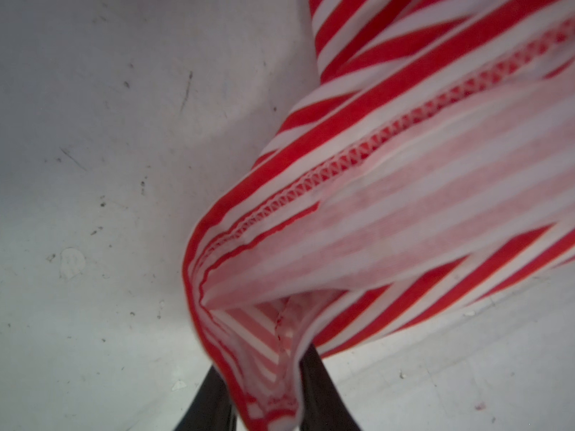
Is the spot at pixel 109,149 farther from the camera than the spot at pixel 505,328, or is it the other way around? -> The spot at pixel 505,328.
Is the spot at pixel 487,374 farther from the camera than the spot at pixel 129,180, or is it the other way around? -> The spot at pixel 487,374.
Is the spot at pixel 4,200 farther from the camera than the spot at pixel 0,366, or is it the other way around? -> The spot at pixel 0,366.
